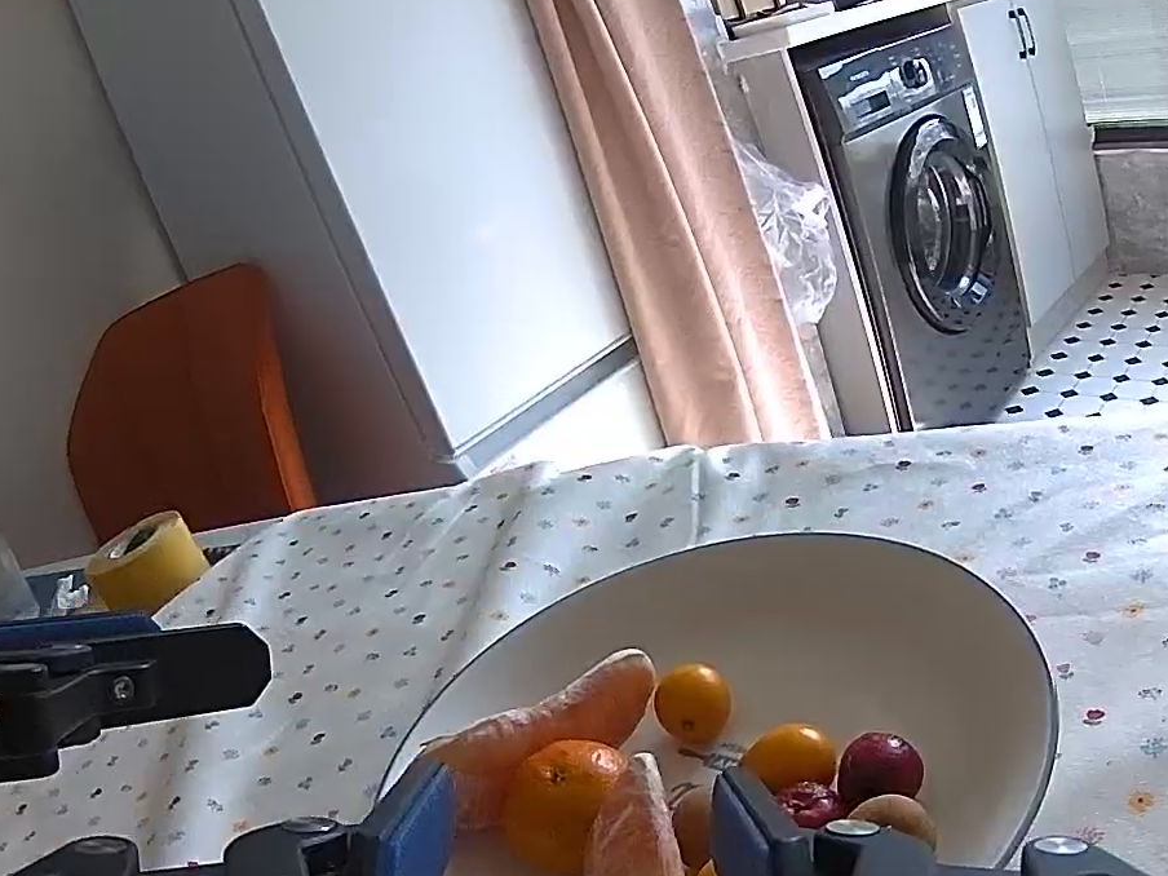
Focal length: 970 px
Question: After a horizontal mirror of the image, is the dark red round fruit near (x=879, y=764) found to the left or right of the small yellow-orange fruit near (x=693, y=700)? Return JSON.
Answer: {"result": "left"}

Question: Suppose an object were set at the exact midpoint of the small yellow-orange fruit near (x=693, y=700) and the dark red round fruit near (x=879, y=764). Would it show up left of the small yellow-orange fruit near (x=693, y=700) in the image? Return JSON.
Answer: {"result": "no"}

